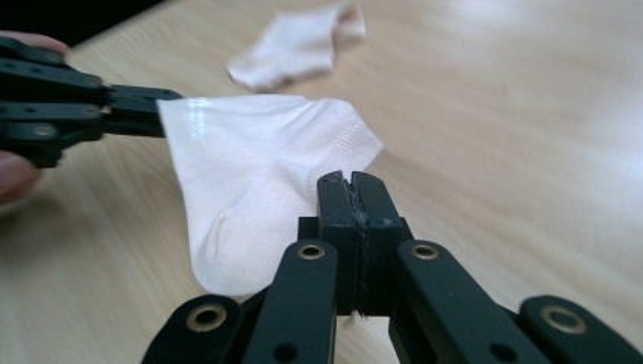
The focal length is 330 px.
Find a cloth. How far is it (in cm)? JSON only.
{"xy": [291, 53], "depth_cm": 29.2}
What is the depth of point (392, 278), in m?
0.075
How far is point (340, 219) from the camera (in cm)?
7.8
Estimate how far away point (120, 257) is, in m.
0.200
